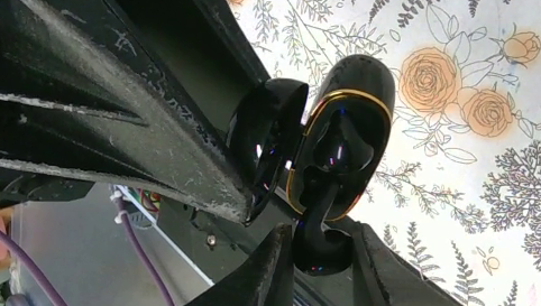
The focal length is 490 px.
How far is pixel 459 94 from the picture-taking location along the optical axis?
274 mm

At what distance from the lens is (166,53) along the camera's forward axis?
0.147 meters

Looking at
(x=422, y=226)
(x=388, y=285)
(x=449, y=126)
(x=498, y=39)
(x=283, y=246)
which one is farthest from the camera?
(x=422, y=226)

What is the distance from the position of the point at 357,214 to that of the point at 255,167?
22.7 cm

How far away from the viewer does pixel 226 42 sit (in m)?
0.137

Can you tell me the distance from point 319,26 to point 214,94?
0.206 meters

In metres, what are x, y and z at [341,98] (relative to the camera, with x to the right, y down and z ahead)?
(0.019, -0.014, 0.126)

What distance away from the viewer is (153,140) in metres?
0.129

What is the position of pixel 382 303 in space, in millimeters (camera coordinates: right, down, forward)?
(20, 27, 84)

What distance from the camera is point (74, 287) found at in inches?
27.46

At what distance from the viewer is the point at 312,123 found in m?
0.131

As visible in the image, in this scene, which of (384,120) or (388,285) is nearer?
(388,285)

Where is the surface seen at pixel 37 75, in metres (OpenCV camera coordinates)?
(-0.058, -0.019, 0.129)

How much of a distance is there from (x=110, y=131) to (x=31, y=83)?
0.021m

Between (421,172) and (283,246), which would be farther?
(421,172)

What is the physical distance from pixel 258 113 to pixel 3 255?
0.838 meters

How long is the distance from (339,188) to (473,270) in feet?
0.635

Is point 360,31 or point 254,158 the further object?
point 360,31

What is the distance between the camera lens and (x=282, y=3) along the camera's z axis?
355 millimetres

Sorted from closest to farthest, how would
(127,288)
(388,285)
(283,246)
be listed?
(388,285) < (283,246) < (127,288)

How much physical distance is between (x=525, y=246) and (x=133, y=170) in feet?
0.742

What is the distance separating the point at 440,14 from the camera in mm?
275

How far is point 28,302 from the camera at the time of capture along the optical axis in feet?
2.694
